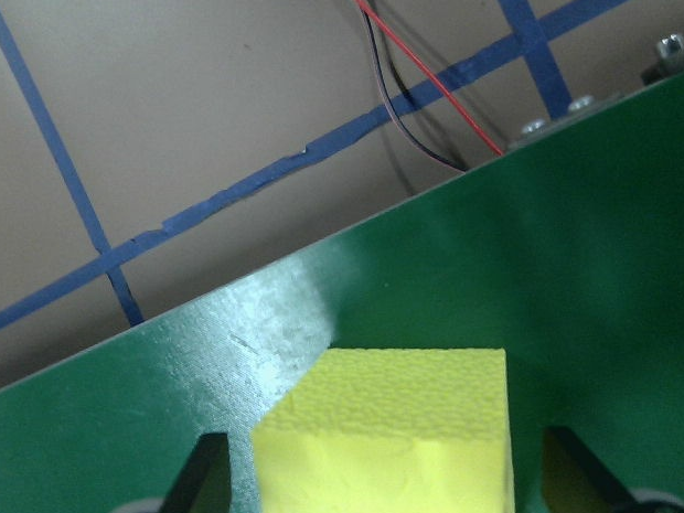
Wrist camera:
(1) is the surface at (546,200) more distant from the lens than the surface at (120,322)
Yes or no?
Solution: No
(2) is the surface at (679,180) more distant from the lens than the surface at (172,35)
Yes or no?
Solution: No
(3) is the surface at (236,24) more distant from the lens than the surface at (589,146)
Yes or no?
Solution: Yes
